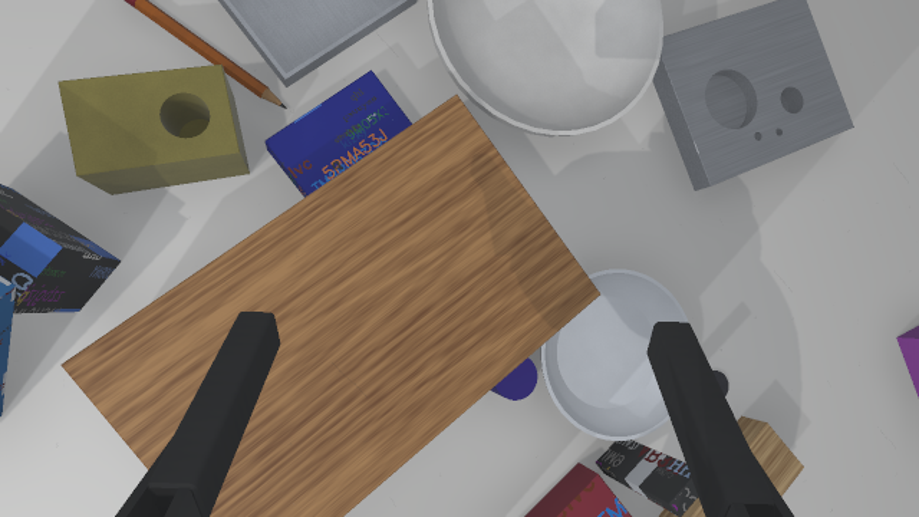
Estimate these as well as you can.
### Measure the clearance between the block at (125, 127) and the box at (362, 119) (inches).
0.5

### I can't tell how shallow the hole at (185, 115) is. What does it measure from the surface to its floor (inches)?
1.8

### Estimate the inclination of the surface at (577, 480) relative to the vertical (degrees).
0

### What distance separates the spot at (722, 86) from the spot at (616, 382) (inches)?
9.5

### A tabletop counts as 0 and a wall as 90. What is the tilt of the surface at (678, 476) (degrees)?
90

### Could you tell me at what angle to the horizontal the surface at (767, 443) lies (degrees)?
0

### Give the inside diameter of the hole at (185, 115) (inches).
1.0

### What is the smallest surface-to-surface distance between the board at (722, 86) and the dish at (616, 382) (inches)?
3.3

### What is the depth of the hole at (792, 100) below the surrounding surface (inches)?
0.6

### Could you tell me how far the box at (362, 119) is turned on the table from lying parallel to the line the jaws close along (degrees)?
40

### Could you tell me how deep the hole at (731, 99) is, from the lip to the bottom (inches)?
0.4

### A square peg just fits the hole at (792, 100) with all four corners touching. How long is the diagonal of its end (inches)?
0.8

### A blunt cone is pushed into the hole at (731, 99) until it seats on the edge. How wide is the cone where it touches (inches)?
1.8

